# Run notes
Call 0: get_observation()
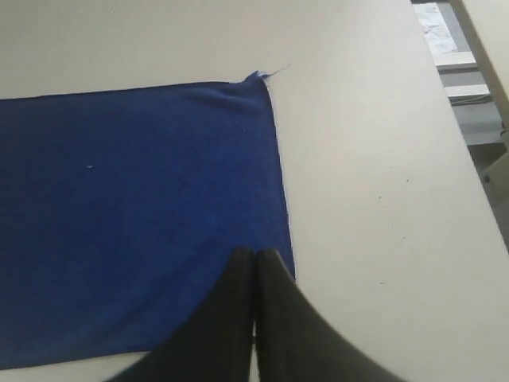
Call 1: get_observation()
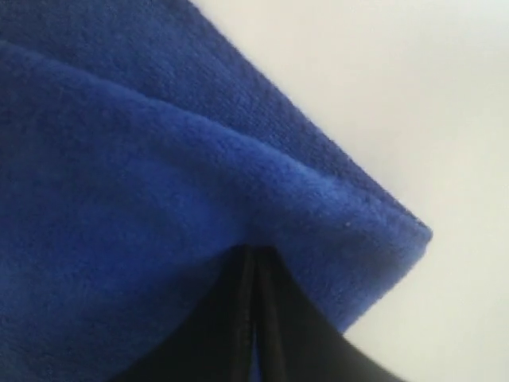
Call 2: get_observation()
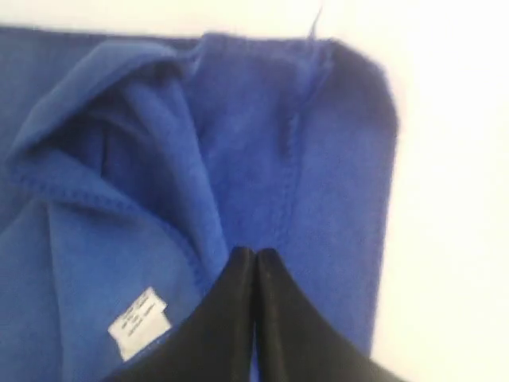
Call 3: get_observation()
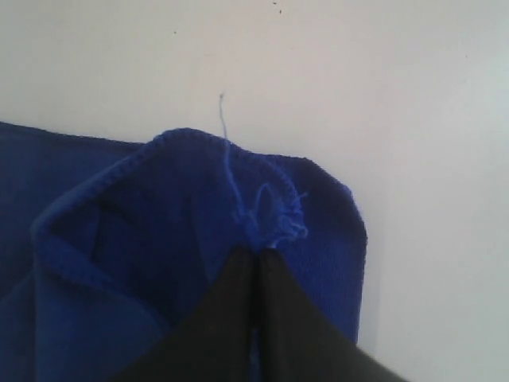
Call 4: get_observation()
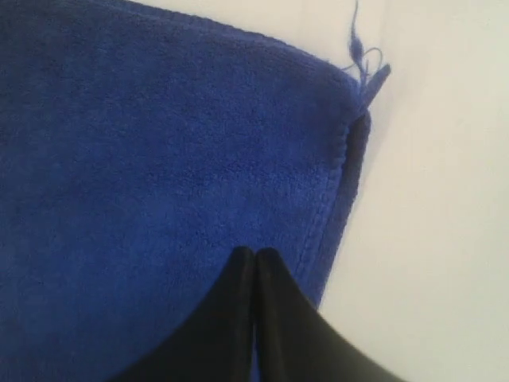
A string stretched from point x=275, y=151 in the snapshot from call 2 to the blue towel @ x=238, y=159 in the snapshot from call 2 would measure 2 centimeters.
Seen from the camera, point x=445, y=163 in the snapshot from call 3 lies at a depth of 21 centimeters.
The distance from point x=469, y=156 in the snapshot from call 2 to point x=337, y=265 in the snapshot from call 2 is 8 centimeters.
